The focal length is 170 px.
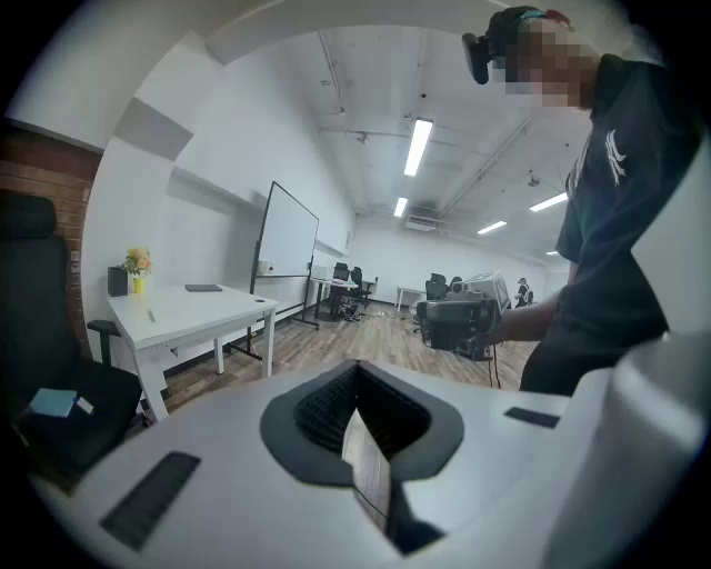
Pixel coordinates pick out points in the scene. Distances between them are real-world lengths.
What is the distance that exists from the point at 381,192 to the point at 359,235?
1.840 m

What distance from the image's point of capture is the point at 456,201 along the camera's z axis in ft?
12.284

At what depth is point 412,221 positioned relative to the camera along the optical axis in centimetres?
507.4

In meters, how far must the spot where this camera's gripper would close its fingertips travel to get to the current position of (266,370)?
1.241

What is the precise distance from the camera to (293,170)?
1.746m

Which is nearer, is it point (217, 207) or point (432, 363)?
point (217, 207)

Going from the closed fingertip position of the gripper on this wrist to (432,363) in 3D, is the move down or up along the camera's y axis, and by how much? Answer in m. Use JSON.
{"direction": "down", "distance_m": 1.079}

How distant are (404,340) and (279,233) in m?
2.470

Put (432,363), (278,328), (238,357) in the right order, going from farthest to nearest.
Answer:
(278,328) > (432,363) > (238,357)

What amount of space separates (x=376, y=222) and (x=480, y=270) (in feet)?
13.435

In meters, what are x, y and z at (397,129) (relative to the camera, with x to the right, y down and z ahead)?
(0.571, -2.070, 1.812)

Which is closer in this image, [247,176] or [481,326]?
[481,326]

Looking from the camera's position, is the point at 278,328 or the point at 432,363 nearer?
the point at 432,363

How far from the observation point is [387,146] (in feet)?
7.700

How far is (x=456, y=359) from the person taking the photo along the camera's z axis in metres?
2.171

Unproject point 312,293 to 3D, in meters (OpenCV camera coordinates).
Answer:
(-0.939, 0.319, 3.575)

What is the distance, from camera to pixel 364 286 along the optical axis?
5763mm

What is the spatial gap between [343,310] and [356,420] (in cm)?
258.1

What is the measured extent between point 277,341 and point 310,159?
2481 mm

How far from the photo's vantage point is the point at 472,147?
1.781 m

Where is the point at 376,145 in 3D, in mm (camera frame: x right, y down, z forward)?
(341, -2260, 2356)

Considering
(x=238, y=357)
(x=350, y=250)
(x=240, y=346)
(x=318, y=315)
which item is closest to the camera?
(x=238, y=357)

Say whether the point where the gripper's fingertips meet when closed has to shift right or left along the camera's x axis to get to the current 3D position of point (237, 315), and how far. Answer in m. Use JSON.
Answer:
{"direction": "left", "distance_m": 0.521}

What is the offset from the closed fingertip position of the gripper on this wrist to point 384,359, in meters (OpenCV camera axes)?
(0.355, 0.947, 1.839)

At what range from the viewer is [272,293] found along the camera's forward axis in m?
2.133

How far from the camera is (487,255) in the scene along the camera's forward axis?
16.584 ft

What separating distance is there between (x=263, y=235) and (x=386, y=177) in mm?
3134
